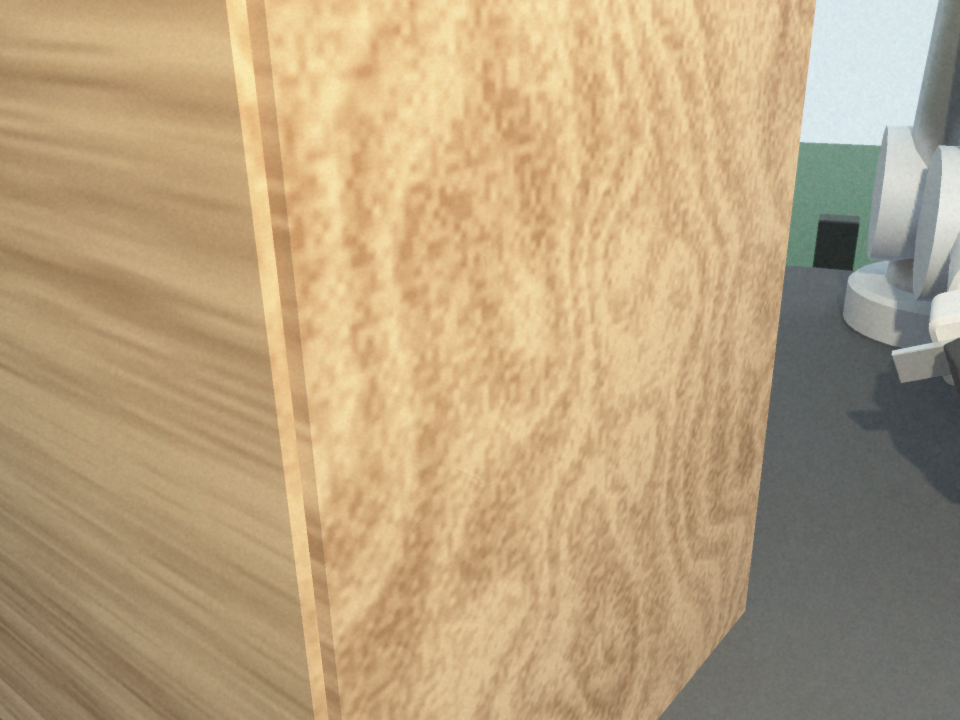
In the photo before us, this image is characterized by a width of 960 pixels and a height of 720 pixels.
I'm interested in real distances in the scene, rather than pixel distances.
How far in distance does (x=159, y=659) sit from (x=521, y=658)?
9.1cm

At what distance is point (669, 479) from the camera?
289 mm

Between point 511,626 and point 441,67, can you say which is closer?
point 441,67

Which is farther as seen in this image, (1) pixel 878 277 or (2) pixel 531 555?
(1) pixel 878 277

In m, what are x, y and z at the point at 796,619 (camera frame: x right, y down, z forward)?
(0.133, 0.109, 0.382)

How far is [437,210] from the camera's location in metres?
0.171

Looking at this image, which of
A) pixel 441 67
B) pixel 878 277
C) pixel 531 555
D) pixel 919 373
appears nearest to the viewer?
pixel 441 67

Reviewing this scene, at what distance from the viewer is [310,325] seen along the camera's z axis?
0.152 meters

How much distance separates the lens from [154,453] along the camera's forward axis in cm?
19.1

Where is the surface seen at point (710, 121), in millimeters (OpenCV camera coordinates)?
(64, -66, 252)

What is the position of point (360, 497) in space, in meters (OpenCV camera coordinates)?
(-0.023, 0.026, 0.173)

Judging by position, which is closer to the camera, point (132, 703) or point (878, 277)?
point (132, 703)

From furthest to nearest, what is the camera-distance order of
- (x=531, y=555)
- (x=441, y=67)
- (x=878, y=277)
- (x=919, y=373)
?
(x=878, y=277) > (x=919, y=373) > (x=531, y=555) > (x=441, y=67)

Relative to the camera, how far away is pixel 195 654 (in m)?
0.211

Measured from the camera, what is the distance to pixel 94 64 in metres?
0.157

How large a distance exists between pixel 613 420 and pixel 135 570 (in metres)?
0.127

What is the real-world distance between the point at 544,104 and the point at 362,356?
0.068 m

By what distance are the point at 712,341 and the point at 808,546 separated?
18.6cm

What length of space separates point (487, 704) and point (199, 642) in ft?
0.241

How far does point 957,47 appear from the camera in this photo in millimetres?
544

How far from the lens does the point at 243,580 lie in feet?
0.604

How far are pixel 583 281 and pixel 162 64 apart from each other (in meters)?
0.109

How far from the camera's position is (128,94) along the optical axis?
154mm
